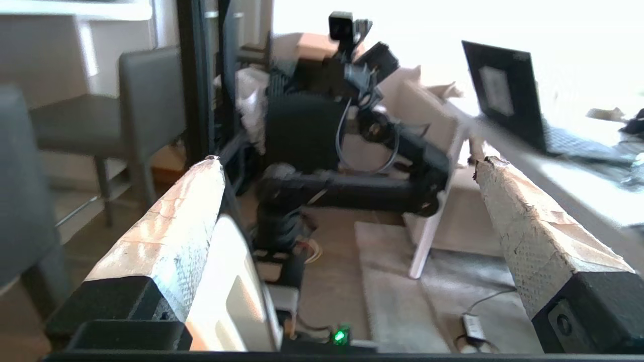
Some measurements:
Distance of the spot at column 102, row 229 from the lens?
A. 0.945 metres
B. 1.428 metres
B
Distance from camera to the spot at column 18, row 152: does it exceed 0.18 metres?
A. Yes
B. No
A
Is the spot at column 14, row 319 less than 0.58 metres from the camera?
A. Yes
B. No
B
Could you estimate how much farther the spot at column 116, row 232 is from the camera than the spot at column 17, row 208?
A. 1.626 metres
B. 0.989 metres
B
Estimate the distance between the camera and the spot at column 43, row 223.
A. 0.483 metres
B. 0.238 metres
A
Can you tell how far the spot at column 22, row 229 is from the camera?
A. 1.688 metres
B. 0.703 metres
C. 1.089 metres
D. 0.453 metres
D
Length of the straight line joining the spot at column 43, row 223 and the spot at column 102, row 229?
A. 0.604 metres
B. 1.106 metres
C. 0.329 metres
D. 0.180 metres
B
